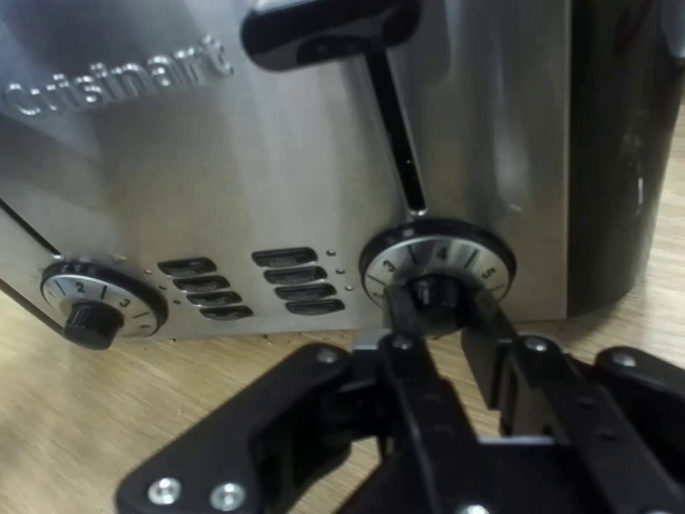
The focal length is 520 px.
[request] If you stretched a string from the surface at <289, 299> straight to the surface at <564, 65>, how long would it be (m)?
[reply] 0.120
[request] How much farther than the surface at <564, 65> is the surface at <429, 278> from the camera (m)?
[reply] 0.048
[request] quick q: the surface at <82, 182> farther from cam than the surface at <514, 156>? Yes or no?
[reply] Yes.
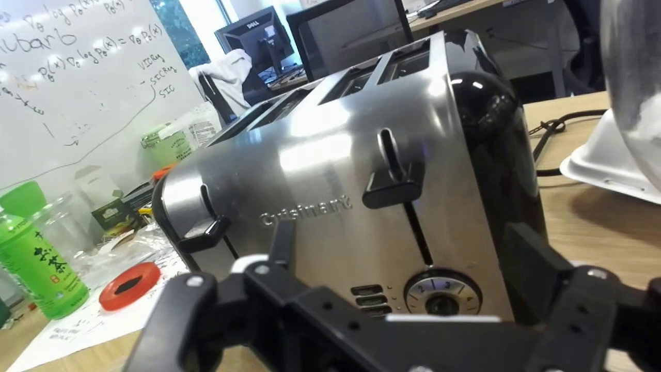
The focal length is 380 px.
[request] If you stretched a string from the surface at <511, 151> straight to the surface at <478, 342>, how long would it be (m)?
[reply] 0.147
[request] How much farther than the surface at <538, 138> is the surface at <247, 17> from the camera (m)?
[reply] 2.256
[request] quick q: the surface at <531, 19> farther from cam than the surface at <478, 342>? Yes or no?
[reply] Yes.
